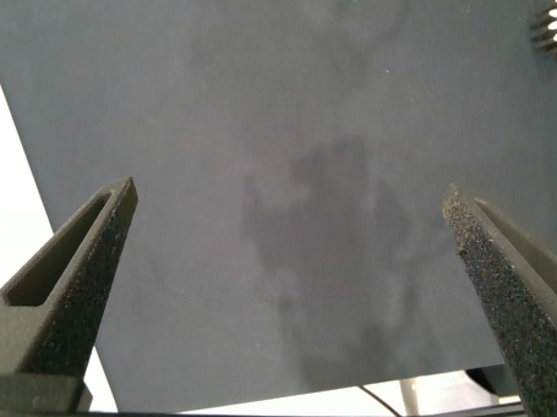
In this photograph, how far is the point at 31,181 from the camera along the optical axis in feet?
1.169

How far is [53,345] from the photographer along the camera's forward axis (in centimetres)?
7.1

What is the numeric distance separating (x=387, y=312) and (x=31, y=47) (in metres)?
0.383

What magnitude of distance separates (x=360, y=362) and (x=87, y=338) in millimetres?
306

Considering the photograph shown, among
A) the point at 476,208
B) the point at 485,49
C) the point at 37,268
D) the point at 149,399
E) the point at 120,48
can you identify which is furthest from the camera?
the point at 149,399

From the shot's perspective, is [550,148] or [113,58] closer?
[550,148]

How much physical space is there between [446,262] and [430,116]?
11.6cm

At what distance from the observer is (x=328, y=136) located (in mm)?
319

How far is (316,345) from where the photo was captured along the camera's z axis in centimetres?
35.3

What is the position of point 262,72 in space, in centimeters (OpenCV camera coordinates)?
(-1.3, -10.8, 31.5)

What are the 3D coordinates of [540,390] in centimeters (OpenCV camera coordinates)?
(5.3, 3.7, 8.3)

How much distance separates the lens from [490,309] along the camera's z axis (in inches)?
4.07

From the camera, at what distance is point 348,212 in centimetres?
32.8

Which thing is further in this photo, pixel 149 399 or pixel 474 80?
pixel 149 399

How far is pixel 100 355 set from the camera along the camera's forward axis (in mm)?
382

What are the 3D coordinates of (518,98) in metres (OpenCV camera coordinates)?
(0.175, -0.081, 0.297)

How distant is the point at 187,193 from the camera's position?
34.1 cm

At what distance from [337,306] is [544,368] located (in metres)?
0.268

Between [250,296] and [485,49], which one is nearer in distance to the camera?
[485,49]

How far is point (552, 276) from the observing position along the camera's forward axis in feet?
0.310

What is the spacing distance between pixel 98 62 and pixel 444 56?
0.278 meters

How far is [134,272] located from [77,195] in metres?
0.087

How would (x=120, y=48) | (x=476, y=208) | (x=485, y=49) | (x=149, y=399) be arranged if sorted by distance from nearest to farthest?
1. (x=476, y=208)
2. (x=485, y=49)
3. (x=120, y=48)
4. (x=149, y=399)
